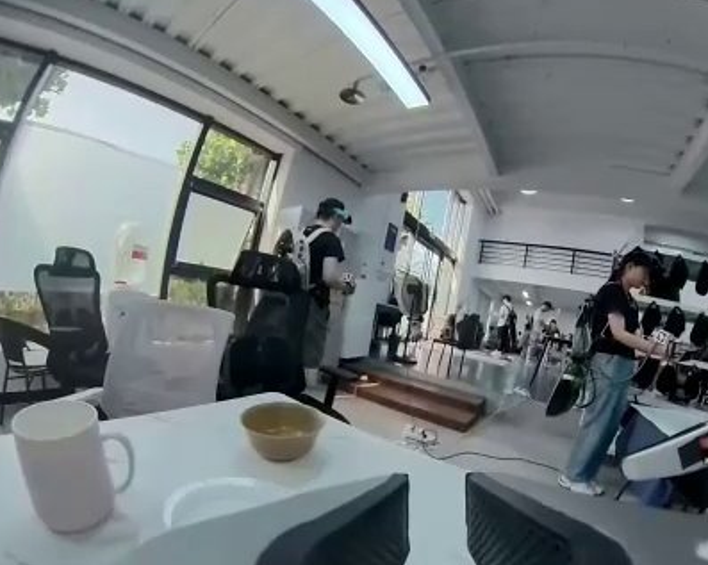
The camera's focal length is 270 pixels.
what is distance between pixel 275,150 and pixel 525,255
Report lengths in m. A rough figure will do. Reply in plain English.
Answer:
The distance separating pixel 275,150 and pixel 525,255 is roughly 3.8 m.
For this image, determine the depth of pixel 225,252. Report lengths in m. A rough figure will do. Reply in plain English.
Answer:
The picture puts pixel 225,252 at a depth of 3.0 m.
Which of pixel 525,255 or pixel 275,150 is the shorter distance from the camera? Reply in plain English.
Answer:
Out of pixel 525,255 and pixel 275,150, closest to the camera is pixel 275,150.
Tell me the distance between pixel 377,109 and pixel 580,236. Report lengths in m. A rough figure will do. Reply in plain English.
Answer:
A straight line from pixel 377,109 to pixel 580,236 would be 3.4 m long.
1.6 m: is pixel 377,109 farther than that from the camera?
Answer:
yes
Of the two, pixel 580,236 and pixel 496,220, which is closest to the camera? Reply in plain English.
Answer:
Comparing pixel 580,236 with pixel 496,220, the nearer to the camera is pixel 580,236.
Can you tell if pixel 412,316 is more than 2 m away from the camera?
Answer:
yes
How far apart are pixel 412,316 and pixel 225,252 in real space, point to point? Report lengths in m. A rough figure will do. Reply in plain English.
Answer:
Pixel 412,316 and pixel 225,252 sit about 2.6 m from each other.
